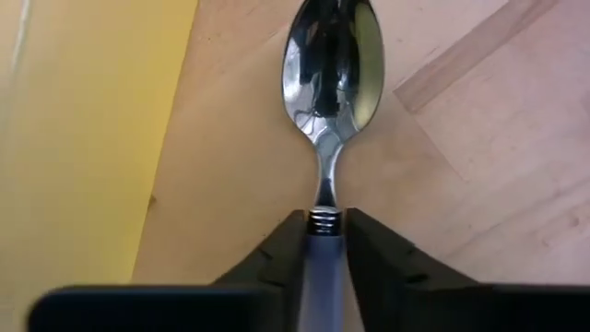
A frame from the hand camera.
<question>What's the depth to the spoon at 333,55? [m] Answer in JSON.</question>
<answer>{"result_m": 0.093}</answer>
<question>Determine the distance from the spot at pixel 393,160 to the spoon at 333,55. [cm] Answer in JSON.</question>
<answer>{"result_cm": 4.0}</answer>
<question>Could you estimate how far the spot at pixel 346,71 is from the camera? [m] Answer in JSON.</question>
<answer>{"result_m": 0.093}</answer>
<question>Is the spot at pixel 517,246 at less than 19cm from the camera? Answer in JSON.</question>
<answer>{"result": true}</answer>
